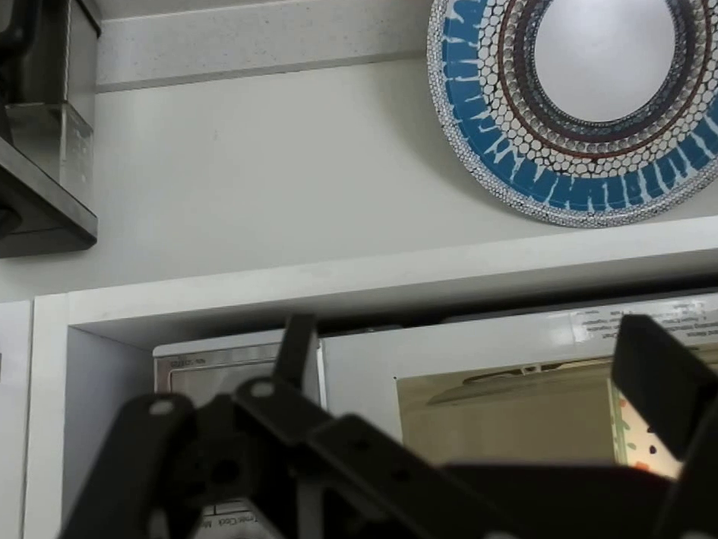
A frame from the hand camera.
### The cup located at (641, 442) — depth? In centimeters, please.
Close to 38 centimeters.

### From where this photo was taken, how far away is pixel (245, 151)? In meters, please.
Around 0.74 meters.

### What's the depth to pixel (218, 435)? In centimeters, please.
The camera is 11 centimeters from pixel (218, 435).

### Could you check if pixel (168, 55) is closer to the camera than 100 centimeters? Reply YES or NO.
YES

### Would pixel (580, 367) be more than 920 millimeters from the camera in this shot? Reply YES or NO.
NO

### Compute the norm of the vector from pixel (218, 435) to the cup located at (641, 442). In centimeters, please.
Approximately 35 centimeters.

